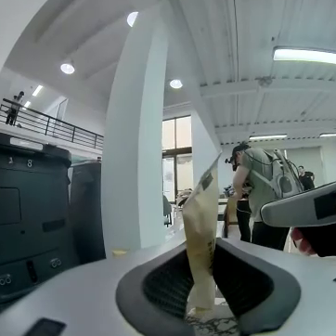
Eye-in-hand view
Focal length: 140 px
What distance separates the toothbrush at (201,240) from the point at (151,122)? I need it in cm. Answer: 67.4 cm
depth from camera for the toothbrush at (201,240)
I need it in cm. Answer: 8.5 cm
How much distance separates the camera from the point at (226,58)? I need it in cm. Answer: 152.7 cm
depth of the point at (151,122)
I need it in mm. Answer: 691 mm
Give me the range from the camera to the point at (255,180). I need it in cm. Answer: 94.5 cm
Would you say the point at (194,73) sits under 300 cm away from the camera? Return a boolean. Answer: true
